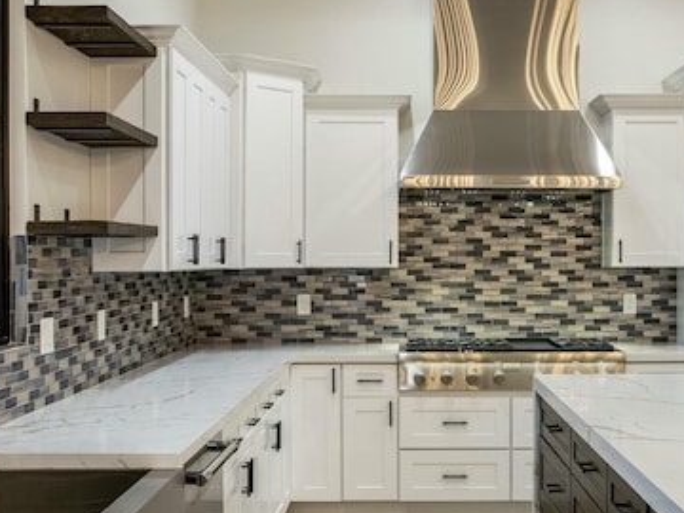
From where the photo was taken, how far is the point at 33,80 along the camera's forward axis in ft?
8.95

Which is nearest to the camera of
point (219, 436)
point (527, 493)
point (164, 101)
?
point (219, 436)

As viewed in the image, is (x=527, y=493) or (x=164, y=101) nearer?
(x=164, y=101)

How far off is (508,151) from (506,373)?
1.18 meters

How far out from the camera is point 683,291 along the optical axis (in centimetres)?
449

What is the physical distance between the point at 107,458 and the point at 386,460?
2314mm

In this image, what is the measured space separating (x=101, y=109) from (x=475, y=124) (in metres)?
2.00

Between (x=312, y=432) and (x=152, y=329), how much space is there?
978 mm

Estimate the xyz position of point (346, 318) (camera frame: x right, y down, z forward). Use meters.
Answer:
(0.03, 0.38, 4.81)

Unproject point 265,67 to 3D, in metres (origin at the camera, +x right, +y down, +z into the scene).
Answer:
(-0.41, -1.01, 4.27)

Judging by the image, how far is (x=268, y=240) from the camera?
171 inches

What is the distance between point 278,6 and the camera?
4.81 metres

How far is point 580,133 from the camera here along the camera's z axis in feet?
13.8

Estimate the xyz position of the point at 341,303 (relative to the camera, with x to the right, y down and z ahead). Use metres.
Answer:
(0.00, 0.28, 4.81)

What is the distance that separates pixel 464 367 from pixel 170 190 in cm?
183

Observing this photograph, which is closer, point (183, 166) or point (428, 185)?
point (183, 166)

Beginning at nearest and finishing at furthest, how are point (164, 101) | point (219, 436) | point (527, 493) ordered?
point (219, 436), point (164, 101), point (527, 493)

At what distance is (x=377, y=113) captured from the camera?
14.6 ft

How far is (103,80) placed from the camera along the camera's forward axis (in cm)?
315

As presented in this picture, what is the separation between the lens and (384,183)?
14.6ft

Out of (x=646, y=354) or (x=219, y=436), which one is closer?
(x=219, y=436)

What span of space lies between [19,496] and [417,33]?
354cm

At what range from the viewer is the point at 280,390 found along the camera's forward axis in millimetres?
3839
